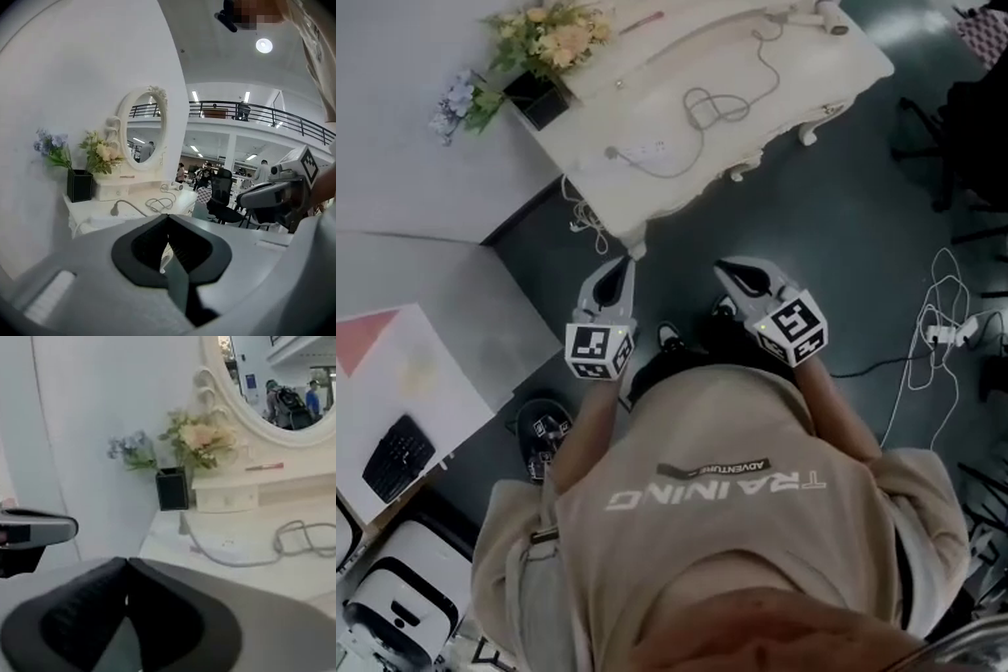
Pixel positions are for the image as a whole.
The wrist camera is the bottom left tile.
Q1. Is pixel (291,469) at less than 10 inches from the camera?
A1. No.

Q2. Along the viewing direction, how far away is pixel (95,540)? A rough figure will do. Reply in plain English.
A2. Pixel (95,540) appears at a camera distance of 38 inches.

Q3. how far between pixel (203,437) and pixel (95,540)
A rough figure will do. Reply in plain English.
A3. The real-world distance between pixel (203,437) and pixel (95,540) is approximately 29 inches.

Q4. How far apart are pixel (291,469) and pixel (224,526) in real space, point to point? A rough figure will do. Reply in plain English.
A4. In the real scene, pixel (291,469) and pixel (224,526) are separated by 12 inches, point to point.

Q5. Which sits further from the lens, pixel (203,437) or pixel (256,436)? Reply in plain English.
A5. Looking at pixel (256,436) and pixel (203,437), the one further back is pixel (256,436).

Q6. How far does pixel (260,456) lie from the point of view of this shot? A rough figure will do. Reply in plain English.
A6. Pixel (260,456) lies at roughly 25 inches from the camera.

